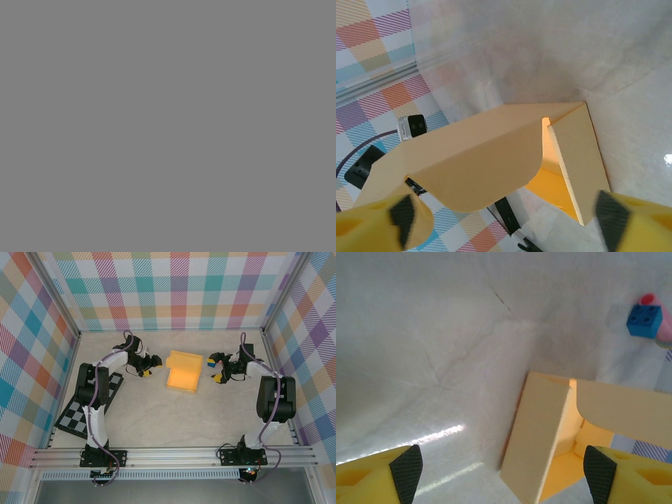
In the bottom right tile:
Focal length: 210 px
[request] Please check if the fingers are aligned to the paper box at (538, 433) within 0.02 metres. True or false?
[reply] False.
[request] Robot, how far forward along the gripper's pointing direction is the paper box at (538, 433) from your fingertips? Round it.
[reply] Roughly 6 centimetres ahead of the tips.
